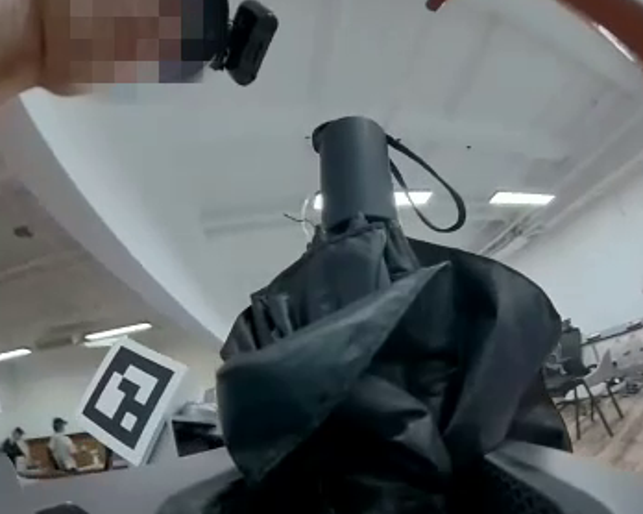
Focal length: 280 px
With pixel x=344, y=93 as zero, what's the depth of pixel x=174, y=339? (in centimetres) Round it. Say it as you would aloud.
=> Three hundred twenty-nine centimetres.
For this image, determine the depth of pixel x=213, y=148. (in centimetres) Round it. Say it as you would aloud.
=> Three hundred forty-four centimetres.
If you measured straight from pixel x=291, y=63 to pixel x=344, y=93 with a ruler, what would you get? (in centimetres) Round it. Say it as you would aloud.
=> Sixty-seven centimetres.
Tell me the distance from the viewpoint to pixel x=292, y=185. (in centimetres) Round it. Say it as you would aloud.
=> Four hundred ten centimetres.
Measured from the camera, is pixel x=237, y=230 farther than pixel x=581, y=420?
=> Yes.
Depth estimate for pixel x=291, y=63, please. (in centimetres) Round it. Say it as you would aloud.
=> Two hundred seventy centimetres.
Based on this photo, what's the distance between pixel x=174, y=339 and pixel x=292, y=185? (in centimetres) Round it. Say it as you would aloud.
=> Four hundred seventy-four centimetres.
